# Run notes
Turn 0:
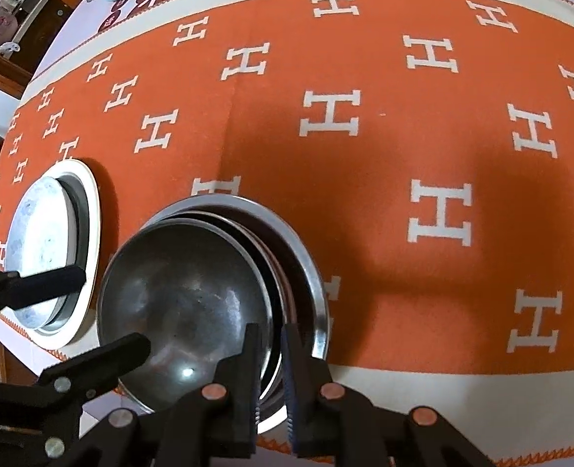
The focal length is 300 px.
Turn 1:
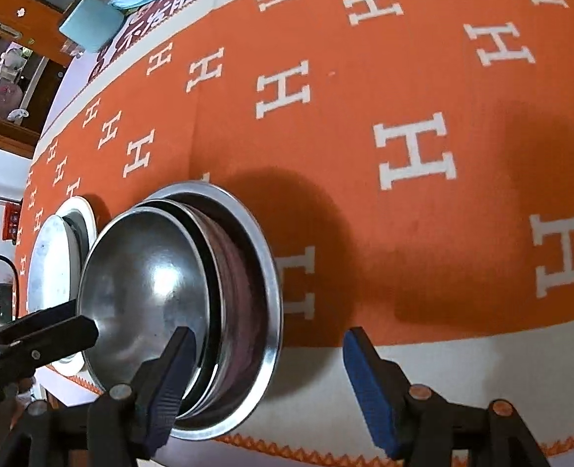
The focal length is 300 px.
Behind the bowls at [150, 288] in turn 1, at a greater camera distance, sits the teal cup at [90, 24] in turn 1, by 25 cm.
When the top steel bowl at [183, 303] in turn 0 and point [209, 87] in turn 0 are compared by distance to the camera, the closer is the top steel bowl at [183, 303] in turn 0.
